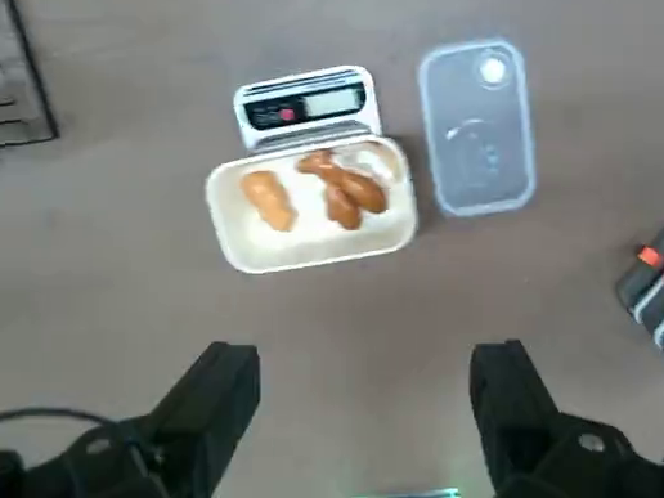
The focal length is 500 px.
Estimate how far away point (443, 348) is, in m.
0.63
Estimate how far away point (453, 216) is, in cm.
58.6
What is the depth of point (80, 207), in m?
0.60
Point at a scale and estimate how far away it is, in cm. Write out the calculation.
Location: (326, 104)
Edges: (237, 119), (374, 98)
Size in pixels = sqrt((374 - 237)^2 + (119 - 98)^2) = 139 px
Actual size ≈ 15.3 cm
Depth = focal length * actual size / size in pixels = 500 * 15.3 / 139 = 55.0 cm
